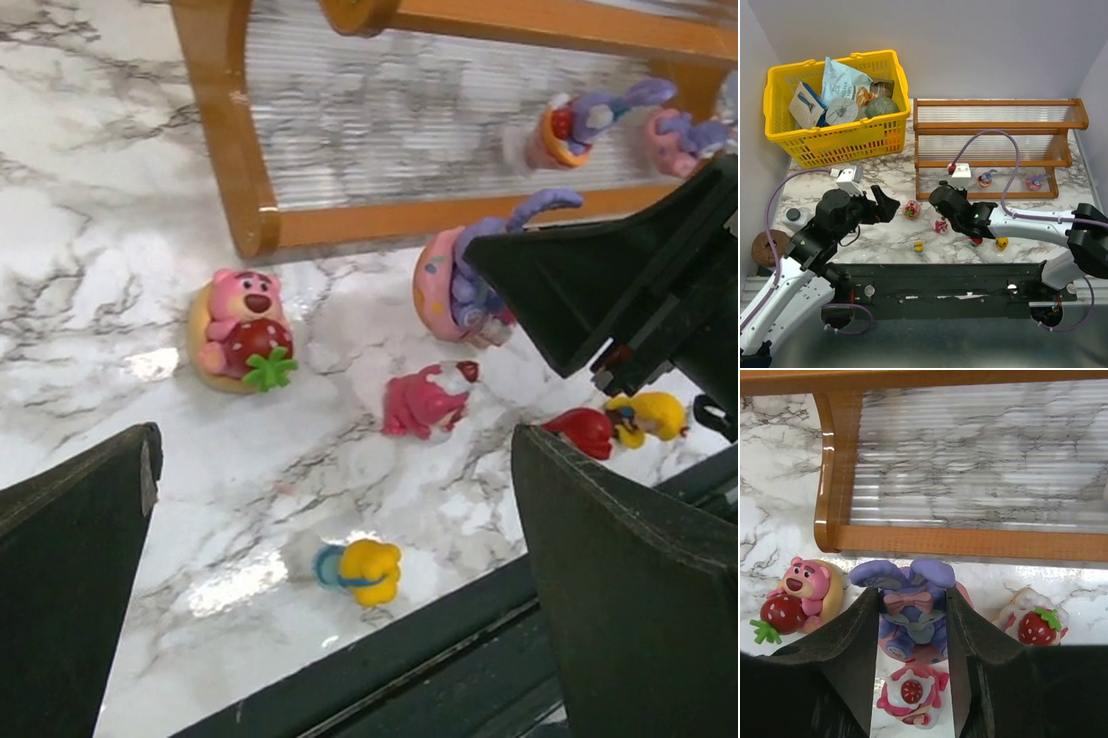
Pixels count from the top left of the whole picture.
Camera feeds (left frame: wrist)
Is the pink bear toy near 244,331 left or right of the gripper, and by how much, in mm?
About 47mm to the left, I think.

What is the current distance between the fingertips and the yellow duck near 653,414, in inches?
Approximately 14.4in.

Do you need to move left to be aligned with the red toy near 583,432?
Nope

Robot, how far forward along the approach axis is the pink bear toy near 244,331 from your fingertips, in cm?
About 11.7cm, forward only.

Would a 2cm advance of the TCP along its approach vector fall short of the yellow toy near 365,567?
Yep

